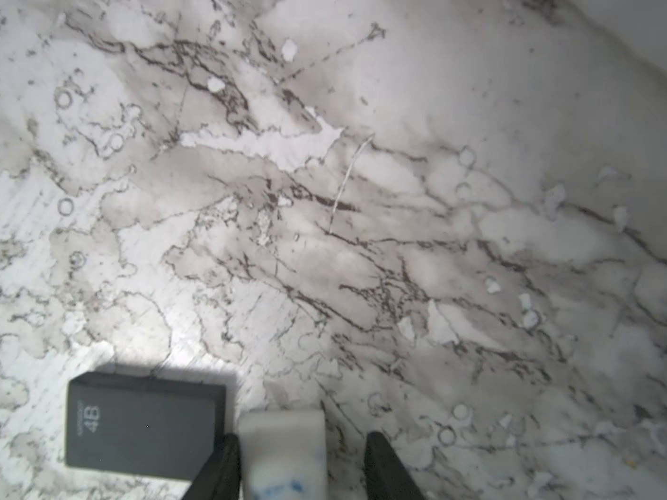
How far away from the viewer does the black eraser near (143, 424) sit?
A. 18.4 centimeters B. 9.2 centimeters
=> B
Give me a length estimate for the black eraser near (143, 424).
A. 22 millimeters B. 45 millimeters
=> B
